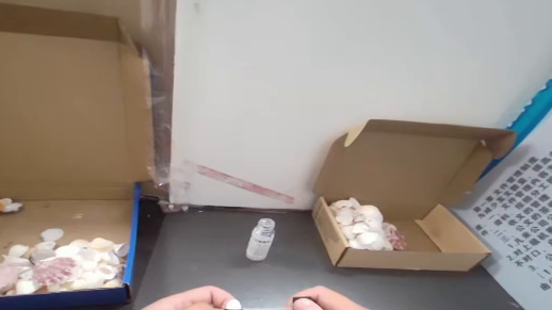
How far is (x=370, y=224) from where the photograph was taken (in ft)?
1.19

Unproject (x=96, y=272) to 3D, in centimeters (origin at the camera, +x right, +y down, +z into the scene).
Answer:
(-16.4, 14.0, 26.6)

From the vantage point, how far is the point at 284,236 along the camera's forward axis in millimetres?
417

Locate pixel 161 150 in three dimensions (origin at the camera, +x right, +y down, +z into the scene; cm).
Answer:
(-13.4, -0.6, 38.4)

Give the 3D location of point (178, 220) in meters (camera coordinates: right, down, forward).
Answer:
(-0.126, 0.111, 0.408)

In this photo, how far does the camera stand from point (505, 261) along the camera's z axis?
0.40 meters

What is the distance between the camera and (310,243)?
1.356 ft

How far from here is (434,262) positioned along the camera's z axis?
0.39 m

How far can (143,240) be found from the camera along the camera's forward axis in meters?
0.36

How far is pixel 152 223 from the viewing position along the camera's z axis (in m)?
0.40

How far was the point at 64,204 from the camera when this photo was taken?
0.40 metres

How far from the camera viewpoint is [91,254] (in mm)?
293
